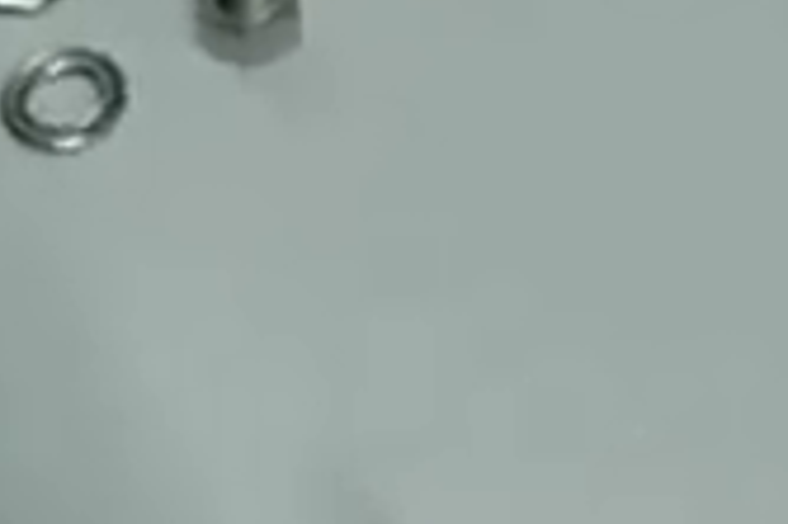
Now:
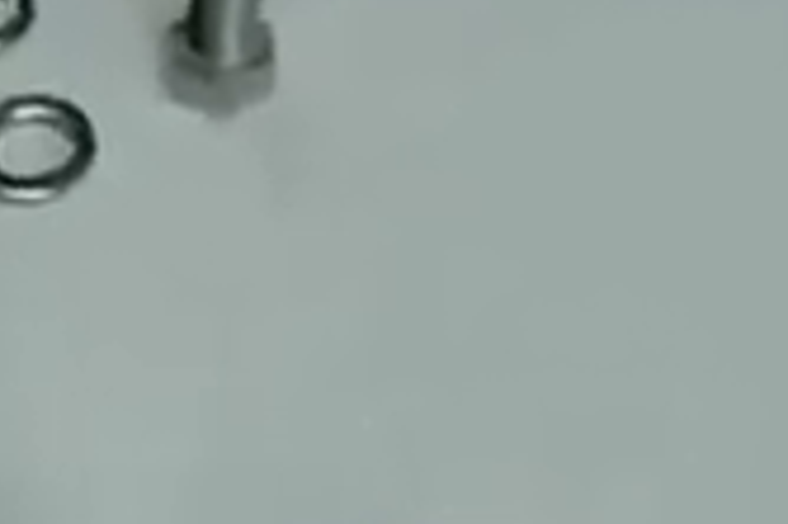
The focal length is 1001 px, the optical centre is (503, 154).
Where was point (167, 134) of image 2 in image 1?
[199, 90]
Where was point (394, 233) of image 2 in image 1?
[412, 188]
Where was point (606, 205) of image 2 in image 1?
[632, 163]
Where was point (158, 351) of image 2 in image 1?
[170, 299]
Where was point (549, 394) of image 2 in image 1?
[554, 351]
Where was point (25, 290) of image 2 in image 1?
[50, 239]
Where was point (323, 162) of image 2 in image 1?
[348, 118]
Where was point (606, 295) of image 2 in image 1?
[623, 253]
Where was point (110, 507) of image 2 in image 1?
[111, 446]
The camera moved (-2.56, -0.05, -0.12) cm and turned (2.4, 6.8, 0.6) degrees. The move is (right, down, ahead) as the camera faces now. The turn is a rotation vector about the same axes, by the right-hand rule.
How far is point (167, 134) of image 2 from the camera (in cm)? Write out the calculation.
Same point in image 1: (199, 90)
Lens distortion: too large to triangulate
Depth by eye ≈ 25.3 cm
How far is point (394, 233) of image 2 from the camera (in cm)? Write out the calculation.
Same point in image 1: (412, 188)
Lens distortion: small
Corrected for the turn = (412, 188) rotated by (-2.4, -6.8, -0.6) degrees = (291, 233)
Disparity in x = 291 - 394 = -103 px
Pixels from centre = 291 - 503 = -212 px
Depth = (focal length · move right - pixels from centre · move ahead) / disparity = (1001 · (-2.56) - (-212) · (-0.12)) / (-103) = (-2562.56 - 25.44) / (-103) = -2588 / (-103) = 25.1 cm
